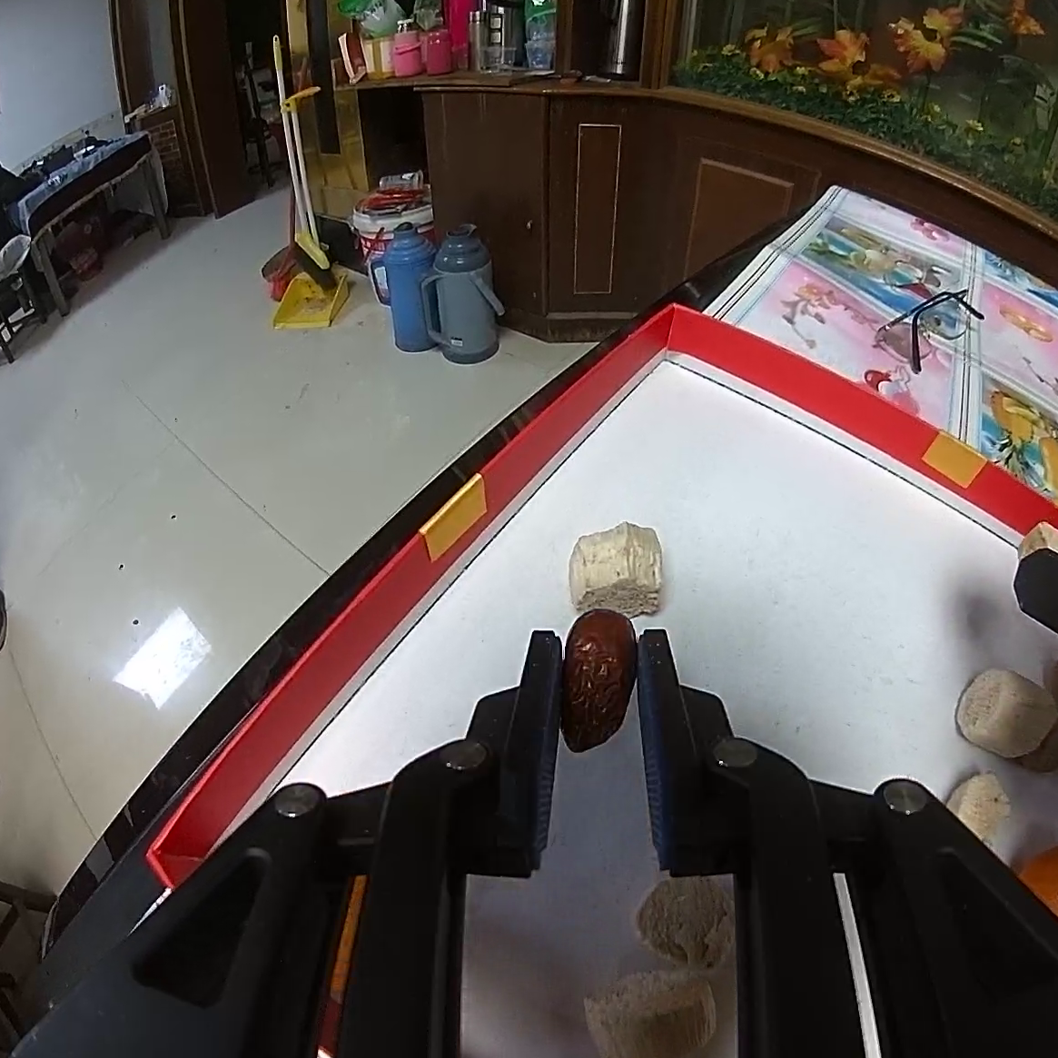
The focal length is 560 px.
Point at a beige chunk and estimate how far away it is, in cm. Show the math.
Position in the image: (616, 569)
Edges: (569, 569), (661, 569)
Size in the image = 661 - 569 = 92 px
True size ≈ 2.4 cm
Distance = focal length · true size / size in the image = 560 · 2.4 / 92 = 14.6 cm
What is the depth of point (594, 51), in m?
1.05
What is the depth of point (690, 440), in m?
0.21
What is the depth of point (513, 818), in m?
0.07
